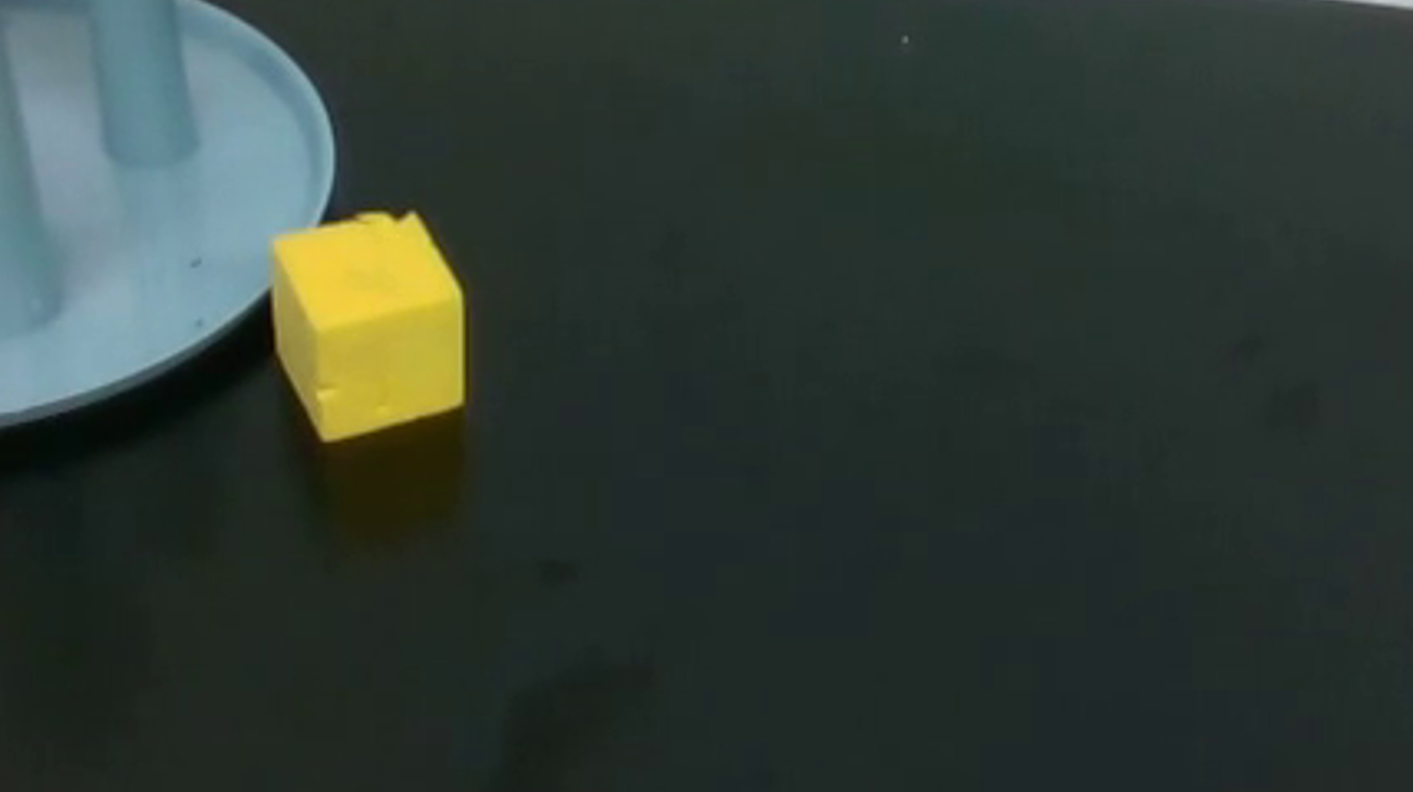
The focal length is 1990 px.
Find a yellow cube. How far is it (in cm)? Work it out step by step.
Location: (371, 318)
Edge pixels: (343, 221), (396, 422)
Size in the image = sqrt((396 - 343)**2 + (422 - 221)**2) = 208 px
Physical size ~ 3.7 cm
Distance = focal length * physical size / size in the image = 1990 * 3.7 / 208 = 35.4 cm
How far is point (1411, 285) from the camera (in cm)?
41.0
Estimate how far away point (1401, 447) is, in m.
0.372
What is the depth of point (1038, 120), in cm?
44.2
